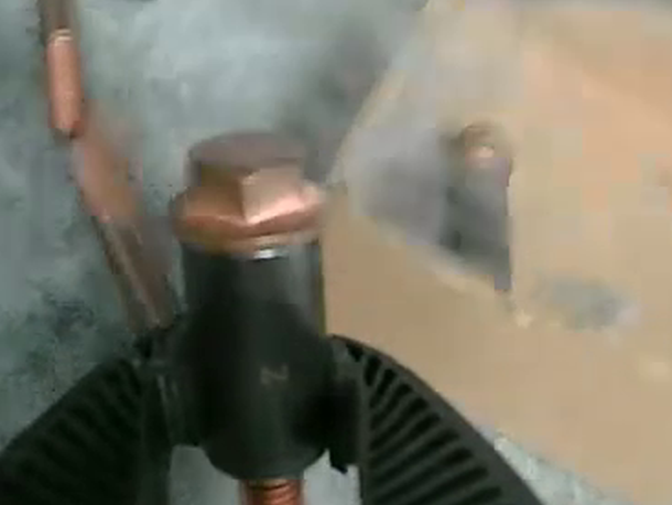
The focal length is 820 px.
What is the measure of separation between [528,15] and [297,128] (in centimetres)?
10.5

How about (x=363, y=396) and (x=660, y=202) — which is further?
(x=660, y=202)

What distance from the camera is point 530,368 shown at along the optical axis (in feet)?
0.602

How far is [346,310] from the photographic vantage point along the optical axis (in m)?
0.193

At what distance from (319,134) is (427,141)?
3.3 centimetres

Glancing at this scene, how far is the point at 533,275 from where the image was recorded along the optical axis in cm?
24.2

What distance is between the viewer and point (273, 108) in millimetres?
246

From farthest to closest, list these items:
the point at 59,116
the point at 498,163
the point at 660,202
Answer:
1. the point at 660,202
2. the point at 498,163
3. the point at 59,116

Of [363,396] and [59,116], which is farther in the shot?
[59,116]

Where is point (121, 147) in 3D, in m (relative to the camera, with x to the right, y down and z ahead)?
(-0.058, -0.028, 0.219)

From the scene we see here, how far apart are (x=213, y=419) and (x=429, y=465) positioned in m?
0.029

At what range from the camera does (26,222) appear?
0.647ft

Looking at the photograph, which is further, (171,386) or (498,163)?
(498,163)

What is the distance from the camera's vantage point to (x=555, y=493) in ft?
0.678

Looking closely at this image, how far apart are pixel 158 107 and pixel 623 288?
0.482ft

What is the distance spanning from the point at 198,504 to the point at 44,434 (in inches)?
3.50

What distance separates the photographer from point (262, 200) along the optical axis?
91 mm

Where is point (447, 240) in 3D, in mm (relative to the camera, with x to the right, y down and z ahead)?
(29, -3, 215)

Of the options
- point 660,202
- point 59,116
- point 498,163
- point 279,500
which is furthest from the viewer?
point 660,202

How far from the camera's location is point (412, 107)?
0.258 meters

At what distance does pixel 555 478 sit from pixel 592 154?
11.9 centimetres

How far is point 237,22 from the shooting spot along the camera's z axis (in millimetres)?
263

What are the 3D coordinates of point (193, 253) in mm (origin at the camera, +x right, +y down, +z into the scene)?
(-17, 0, 96)
